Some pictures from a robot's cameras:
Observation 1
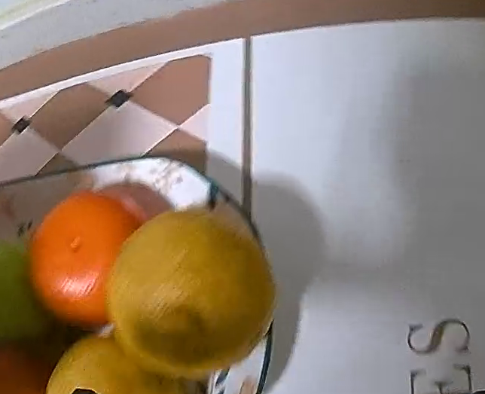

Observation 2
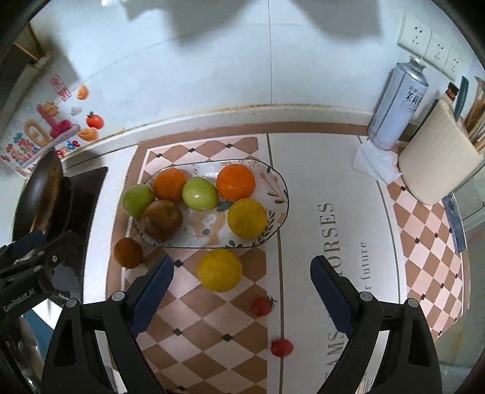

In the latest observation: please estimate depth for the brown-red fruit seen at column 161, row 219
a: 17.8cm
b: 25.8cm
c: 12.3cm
b
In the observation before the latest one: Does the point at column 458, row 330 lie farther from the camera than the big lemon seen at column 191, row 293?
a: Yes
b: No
a
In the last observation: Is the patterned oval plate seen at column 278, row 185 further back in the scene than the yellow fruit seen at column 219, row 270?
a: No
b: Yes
b
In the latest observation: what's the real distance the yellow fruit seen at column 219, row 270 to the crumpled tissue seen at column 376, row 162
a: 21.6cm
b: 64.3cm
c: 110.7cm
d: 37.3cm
d
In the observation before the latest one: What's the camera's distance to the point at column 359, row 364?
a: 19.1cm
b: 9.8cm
a
